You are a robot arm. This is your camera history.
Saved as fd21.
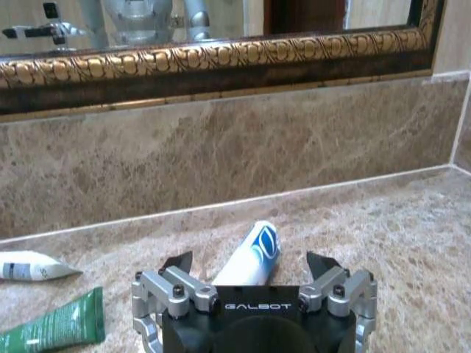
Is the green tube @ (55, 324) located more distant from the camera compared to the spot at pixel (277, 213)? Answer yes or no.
No.
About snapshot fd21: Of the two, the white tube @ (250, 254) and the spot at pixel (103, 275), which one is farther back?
The spot at pixel (103, 275) is further.
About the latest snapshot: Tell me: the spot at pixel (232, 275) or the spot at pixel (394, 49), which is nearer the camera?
The spot at pixel (232, 275) is closest.
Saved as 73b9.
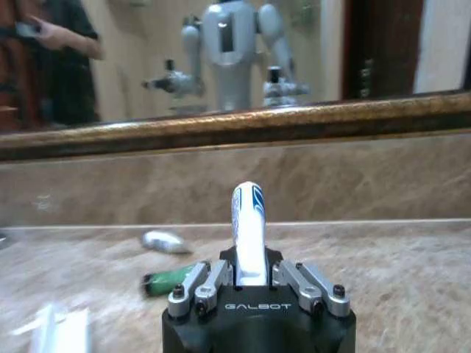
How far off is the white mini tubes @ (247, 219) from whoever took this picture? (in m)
Somewhere near 0.230 m.
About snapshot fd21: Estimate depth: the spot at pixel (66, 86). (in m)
It's roughly 0.295 m from the lens.
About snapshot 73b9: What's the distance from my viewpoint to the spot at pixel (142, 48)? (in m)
About 2.707 m.
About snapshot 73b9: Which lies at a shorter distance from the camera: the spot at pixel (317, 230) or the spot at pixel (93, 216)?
The spot at pixel (317, 230), I think.
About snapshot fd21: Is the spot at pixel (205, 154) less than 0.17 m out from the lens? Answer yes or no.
No.
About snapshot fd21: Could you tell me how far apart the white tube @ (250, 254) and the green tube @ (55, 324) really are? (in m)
~0.174 m
